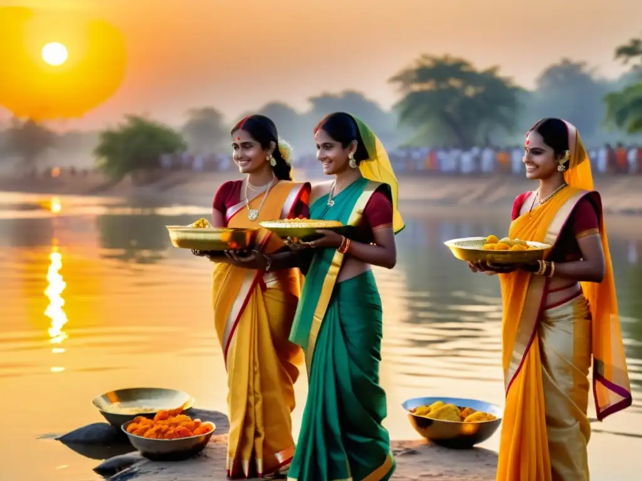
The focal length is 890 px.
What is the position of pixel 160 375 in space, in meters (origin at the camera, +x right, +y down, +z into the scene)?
(-1.18, 0.99, 6.54)

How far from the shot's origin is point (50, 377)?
639cm

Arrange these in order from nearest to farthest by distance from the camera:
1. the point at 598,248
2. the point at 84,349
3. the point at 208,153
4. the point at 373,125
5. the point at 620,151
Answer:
the point at 598,248, the point at 84,349, the point at 620,151, the point at 208,153, the point at 373,125

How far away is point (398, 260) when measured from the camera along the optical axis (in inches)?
568

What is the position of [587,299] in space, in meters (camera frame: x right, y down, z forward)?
(1.10, 0.24, 3.68)

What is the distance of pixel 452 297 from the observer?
34.6ft

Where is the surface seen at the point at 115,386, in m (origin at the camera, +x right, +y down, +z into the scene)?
(-1.43, 1.02, 6.22)

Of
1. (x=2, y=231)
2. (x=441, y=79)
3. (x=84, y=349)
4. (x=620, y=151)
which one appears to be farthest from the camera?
(x=441, y=79)

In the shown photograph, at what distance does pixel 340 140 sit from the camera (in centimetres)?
378

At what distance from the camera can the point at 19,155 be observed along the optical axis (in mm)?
63438

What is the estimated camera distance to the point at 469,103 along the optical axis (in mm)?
46469

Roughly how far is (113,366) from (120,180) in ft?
120

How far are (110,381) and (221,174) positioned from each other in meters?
30.8

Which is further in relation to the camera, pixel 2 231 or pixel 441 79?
pixel 441 79

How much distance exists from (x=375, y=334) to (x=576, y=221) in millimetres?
954

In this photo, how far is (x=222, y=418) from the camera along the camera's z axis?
17.4 ft

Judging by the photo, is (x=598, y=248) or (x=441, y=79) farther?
(x=441, y=79)

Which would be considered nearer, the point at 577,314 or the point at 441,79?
the point at 577,314

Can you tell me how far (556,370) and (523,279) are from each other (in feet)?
1.26

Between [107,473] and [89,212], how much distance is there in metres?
24.4

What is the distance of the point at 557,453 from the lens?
3568mm

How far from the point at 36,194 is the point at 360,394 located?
41320 millimetres

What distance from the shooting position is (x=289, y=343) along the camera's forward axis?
4.25 meters
